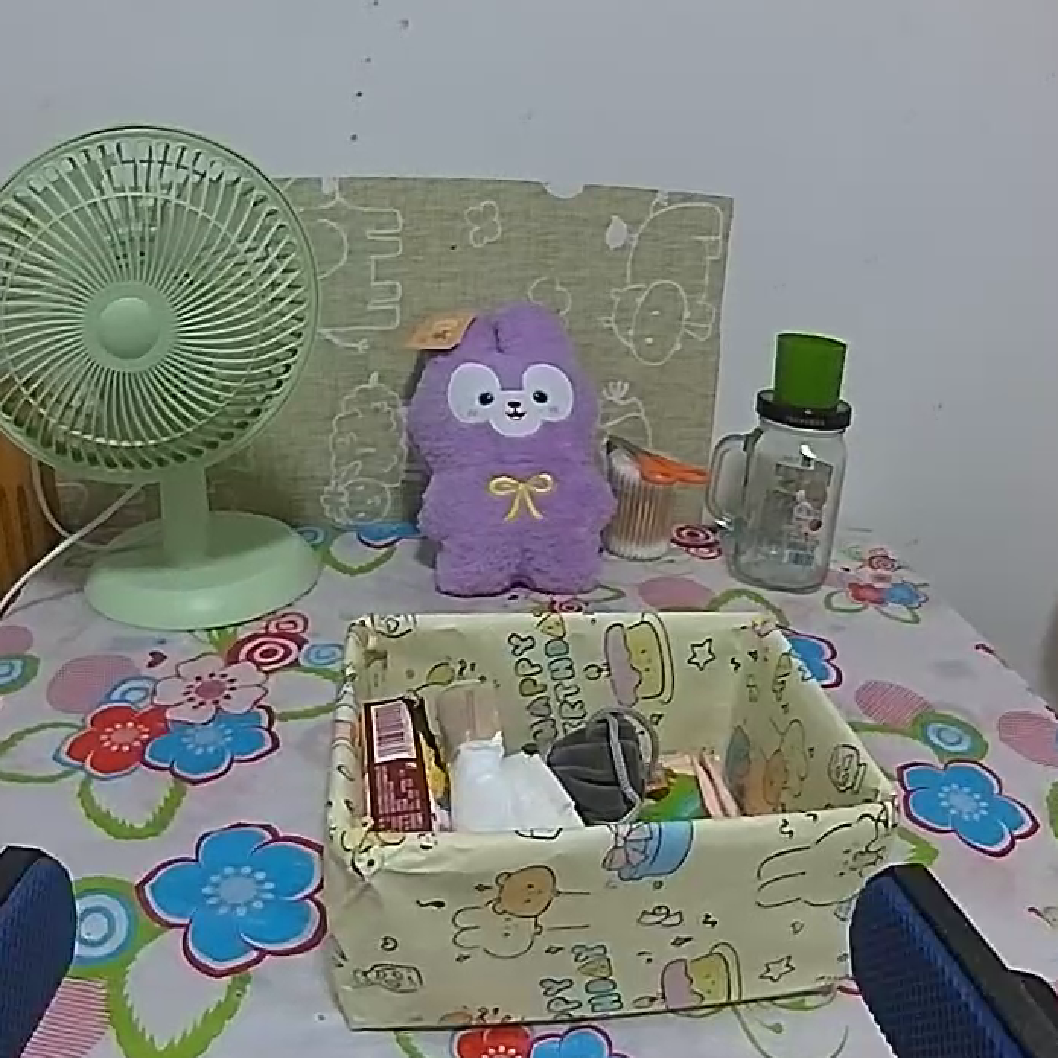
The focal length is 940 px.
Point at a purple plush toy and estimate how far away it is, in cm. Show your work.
Pixel: (518, 468)
Endpoints: (423, 464), (603, 443)
Size in the image = √((603 − 423)² + (464 − 443)²) = 181 px
Actual size ≈ 13.2 cm
Depth = focal length × actual size / size in the image = 940 × 13.2 / 181 = 68.6 cm
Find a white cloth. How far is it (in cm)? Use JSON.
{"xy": [503, 790], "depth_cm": 33.9}
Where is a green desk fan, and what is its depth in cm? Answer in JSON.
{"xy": [145, 361], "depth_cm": 48.9}
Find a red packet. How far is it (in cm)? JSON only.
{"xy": [391, 768], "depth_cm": 32.3}
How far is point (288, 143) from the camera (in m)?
0.650
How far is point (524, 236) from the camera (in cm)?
69.6
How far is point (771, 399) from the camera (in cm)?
64.1
